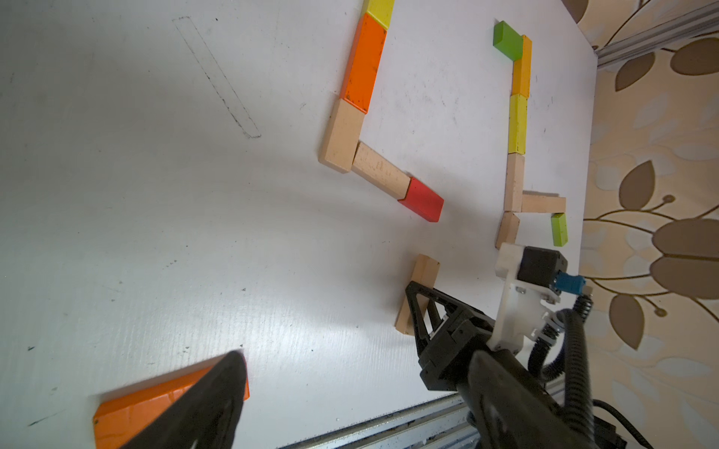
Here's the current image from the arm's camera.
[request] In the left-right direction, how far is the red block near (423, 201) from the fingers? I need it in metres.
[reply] 0.08 metres to the right
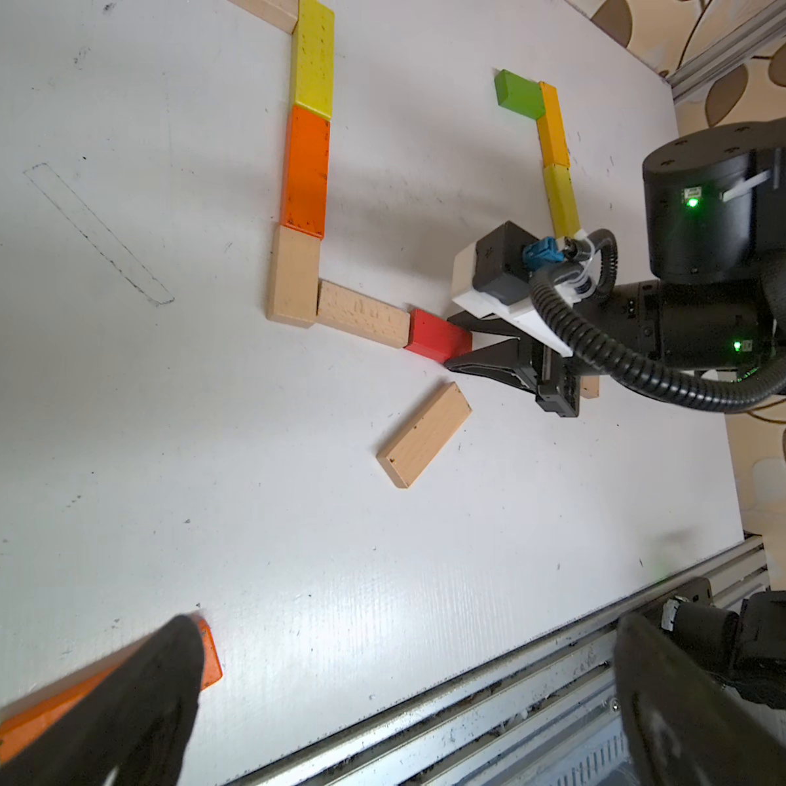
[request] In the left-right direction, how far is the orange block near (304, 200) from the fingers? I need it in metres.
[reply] 0.07 metres to the left
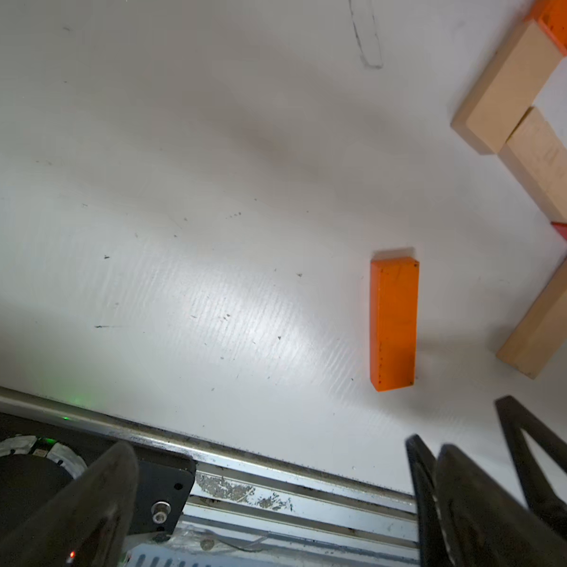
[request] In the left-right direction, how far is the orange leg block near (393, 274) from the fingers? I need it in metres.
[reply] 0.07 metres to the right
